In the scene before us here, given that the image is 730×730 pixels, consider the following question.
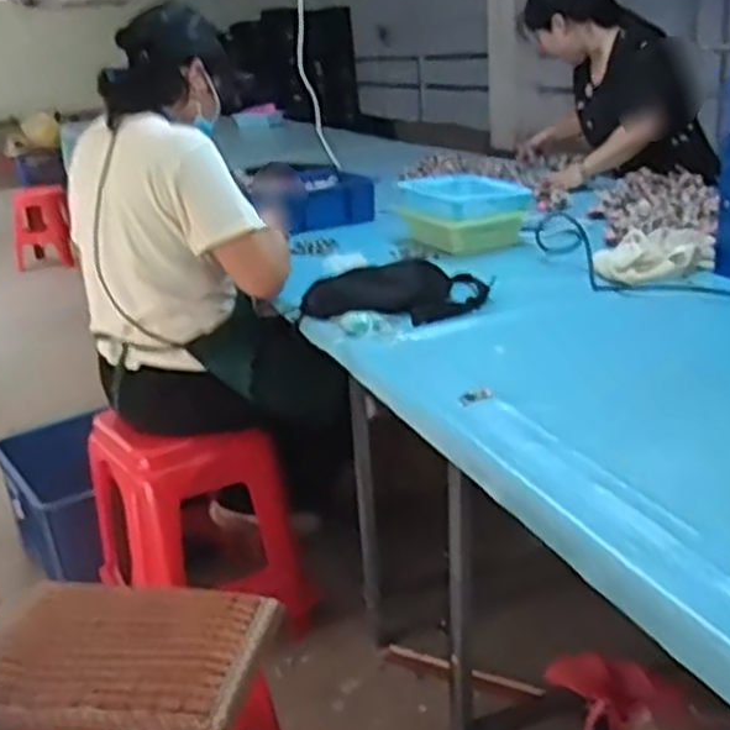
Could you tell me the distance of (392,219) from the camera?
227.9 centimetres

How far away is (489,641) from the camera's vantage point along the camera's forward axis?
62.45 inches

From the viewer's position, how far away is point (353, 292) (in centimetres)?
147.7

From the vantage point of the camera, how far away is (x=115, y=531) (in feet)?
5.928

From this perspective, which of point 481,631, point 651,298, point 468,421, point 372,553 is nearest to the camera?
point 468,421

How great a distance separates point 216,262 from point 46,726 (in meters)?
0.848

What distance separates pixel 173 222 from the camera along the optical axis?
1526mm

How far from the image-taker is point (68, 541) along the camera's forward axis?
1.970 m

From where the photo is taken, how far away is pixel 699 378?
1146mm

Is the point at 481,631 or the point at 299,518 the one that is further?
the point at 299,518

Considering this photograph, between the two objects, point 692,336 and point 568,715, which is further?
point 568,715

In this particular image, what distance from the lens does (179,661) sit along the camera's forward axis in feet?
3.266

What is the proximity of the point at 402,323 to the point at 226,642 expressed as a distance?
0.608 metres

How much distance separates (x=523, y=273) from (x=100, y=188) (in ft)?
2.619

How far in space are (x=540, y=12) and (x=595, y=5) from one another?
0.214 meters

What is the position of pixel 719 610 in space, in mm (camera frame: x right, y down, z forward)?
(275, 191, 666)

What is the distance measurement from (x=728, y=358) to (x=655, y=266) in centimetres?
40.7

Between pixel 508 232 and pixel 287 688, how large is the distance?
0.999 metres

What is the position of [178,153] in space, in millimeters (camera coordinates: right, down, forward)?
(-327, -371, 1505)

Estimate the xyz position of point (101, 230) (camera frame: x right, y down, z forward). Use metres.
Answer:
(-0.468, -0.239, 1.524)

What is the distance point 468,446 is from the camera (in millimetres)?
975

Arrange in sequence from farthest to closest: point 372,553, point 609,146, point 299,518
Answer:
point 609,146 > point 299,518 > point 372,553

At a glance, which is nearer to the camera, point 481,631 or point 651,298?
point 651,298
